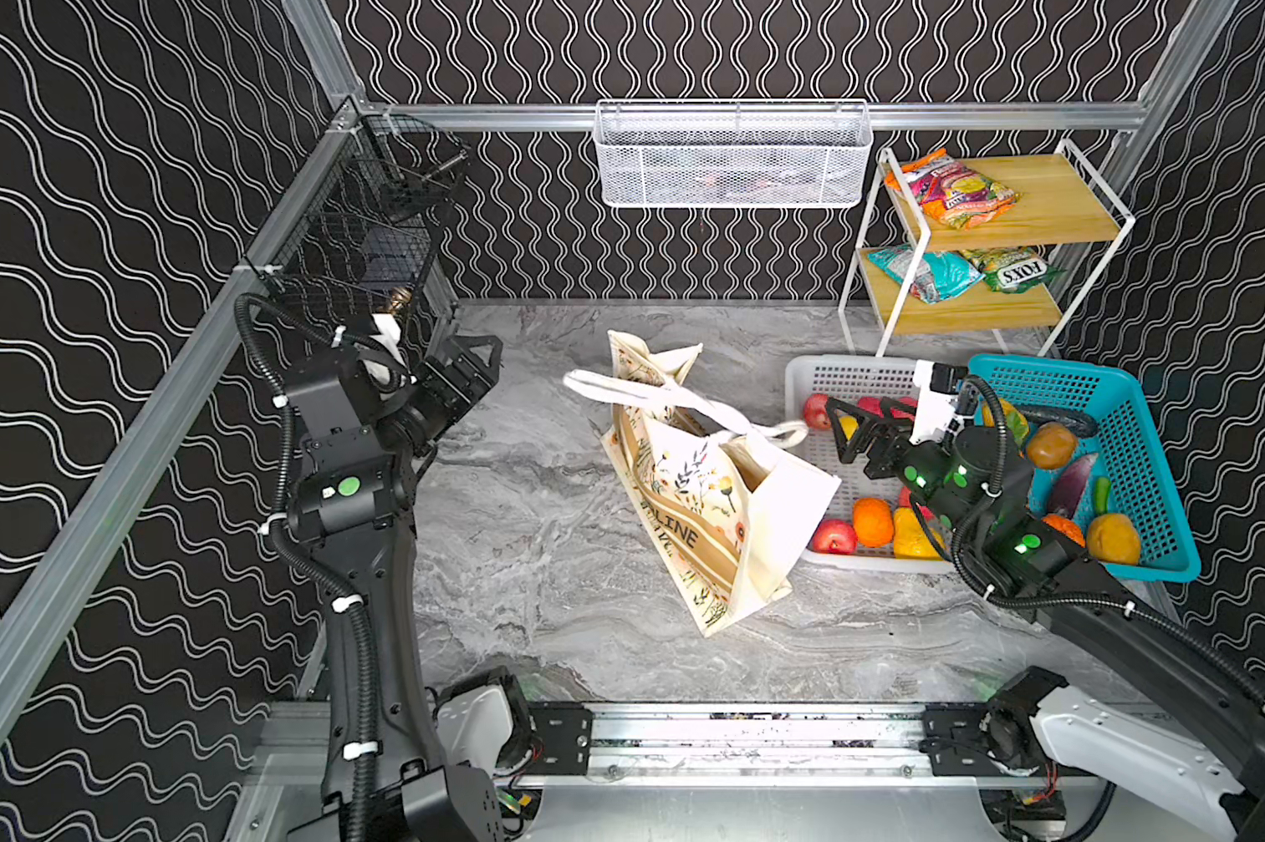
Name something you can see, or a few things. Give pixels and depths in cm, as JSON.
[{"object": "cream canvas grocery bag", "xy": [726, 525], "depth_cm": 74.6}, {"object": "white wooden two-tier shelf", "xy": [944, 263], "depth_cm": 101.7}, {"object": "teal plastic basket", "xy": [1109, 398], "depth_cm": 101.1}, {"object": "dark green cucumber", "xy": [1083, 427], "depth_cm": 100.4}, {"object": "teal snack bag lower shelf", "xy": [936, 276], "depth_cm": 101.8}, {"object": "green white snack bag", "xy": [1008, 271], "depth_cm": 101.7}]
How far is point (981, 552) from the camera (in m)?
0.580
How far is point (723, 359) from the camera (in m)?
1.142
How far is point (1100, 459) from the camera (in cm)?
99.6
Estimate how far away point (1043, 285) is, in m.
1.030
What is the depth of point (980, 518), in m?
0.579
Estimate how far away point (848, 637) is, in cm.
84.2
